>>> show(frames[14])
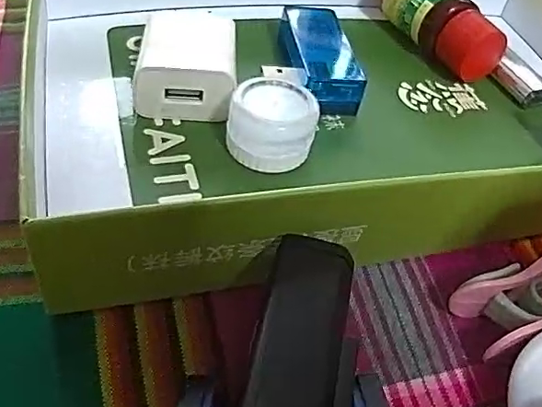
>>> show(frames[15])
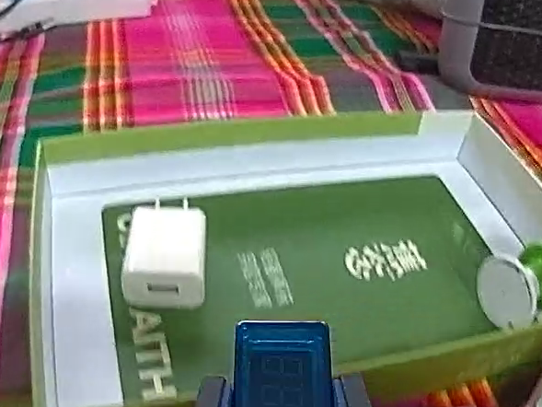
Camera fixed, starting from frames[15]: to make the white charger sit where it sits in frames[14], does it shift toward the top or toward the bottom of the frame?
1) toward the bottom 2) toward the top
2) toward the top
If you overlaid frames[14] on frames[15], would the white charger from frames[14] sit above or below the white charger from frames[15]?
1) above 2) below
1) above
